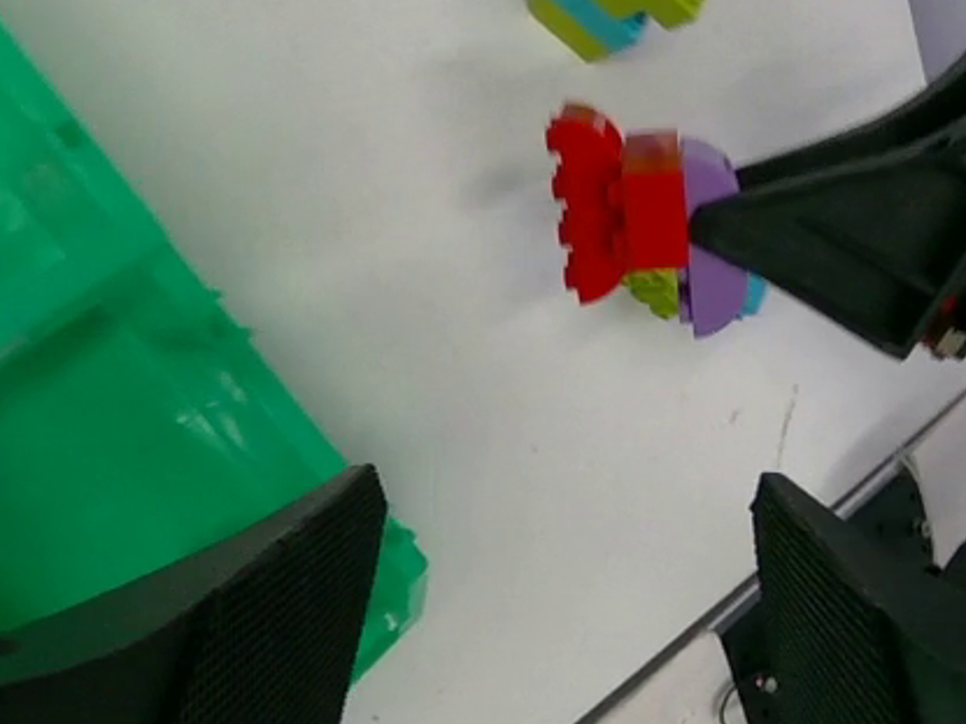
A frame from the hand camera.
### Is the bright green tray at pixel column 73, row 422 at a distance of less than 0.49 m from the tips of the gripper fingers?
Yes.

